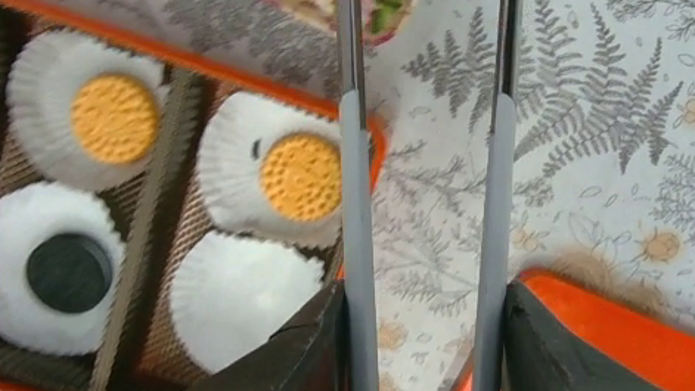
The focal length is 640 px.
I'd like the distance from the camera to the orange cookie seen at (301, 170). ~354 millimetres
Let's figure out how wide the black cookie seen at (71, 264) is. ~46 millimetres
